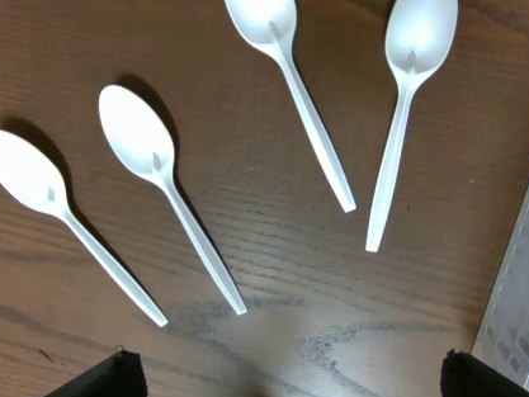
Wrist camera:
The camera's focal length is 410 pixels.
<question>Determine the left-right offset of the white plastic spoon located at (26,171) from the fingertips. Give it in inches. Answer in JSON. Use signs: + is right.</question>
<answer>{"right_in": -6.7}</answer>
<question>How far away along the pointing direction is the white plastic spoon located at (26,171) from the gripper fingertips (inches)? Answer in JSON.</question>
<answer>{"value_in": 7.3}</answer>
